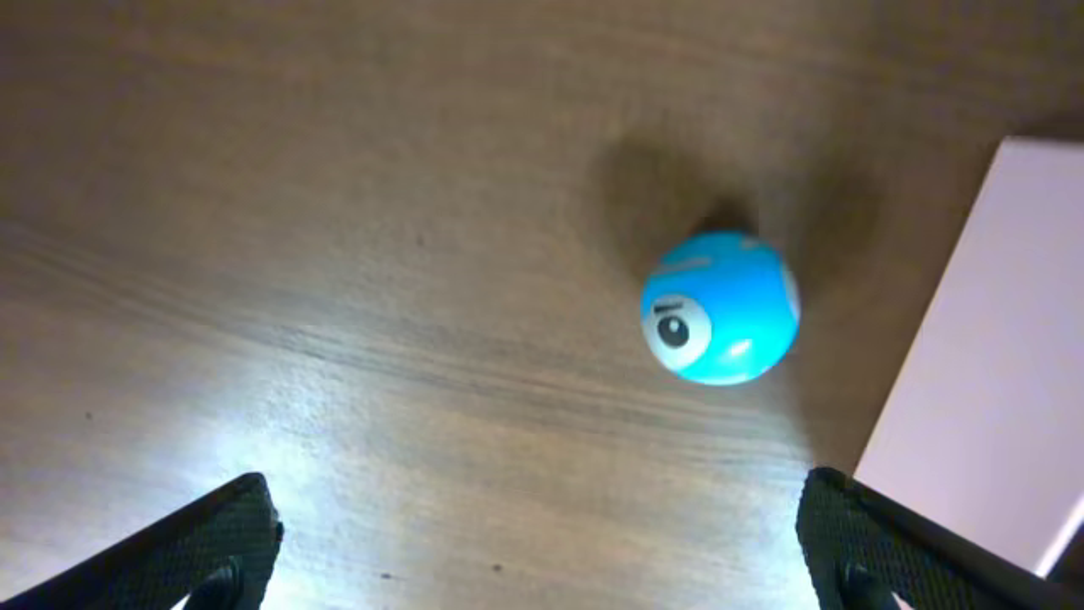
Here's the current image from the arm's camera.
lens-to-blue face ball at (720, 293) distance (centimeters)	19
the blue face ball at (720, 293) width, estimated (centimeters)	6
